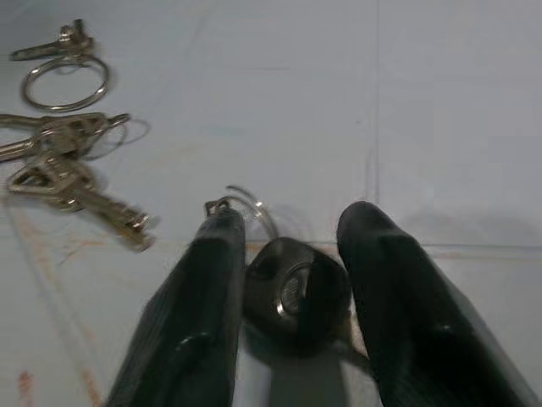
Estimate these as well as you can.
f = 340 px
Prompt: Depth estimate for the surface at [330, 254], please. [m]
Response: I'd say 0.123 m.

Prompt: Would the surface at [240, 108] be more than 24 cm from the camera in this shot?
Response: No

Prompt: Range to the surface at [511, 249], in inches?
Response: 4.8 in from the camera.

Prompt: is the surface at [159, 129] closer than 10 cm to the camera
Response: No

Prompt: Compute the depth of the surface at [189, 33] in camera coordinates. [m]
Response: The camera is 0.199 m from the surface at [189, 33].

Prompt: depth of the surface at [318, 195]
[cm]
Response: About 13.7 cm.

